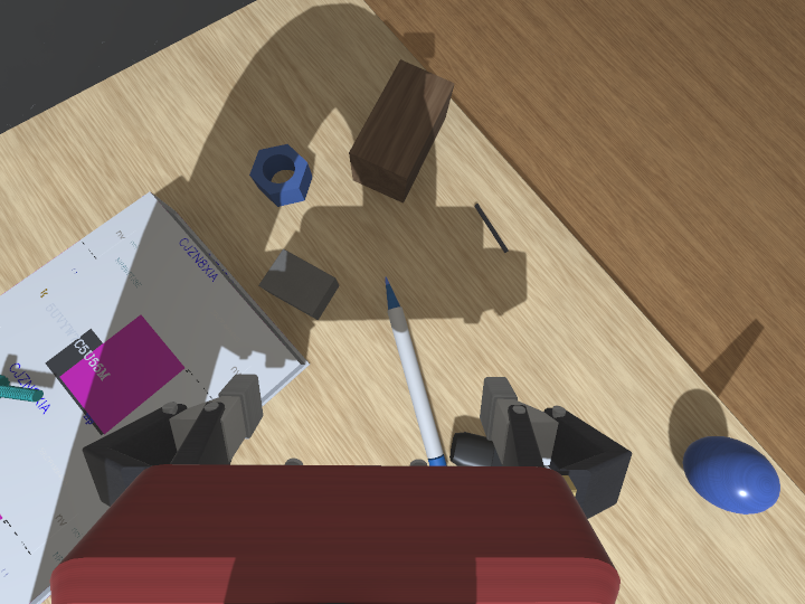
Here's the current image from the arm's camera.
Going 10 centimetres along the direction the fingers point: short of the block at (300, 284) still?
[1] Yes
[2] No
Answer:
2
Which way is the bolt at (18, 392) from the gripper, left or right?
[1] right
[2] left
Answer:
2
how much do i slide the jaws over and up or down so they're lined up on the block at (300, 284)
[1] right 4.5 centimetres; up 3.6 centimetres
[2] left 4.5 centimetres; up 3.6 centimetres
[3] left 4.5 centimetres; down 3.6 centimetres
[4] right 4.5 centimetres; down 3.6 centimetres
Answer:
2
